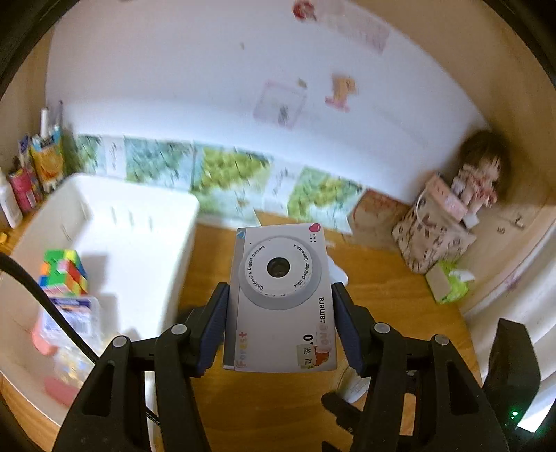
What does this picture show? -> A wide-angle view of a wooden table with a black gripper over a pale rectangular object with a round dial-like part, an open white bin of items on the left, and a doll at the right.
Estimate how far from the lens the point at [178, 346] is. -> ~6.5 centimeters.
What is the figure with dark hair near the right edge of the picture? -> A doll
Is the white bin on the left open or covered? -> The white bin is open at the top, with items visible inside.
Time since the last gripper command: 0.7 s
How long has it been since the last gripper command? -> It has been 0.7 s since the last gripper command.
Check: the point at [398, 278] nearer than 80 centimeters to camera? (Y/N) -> Y.
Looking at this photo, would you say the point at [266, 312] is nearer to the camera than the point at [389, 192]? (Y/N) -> Y.
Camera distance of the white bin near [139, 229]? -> ~29.5 centimeters.
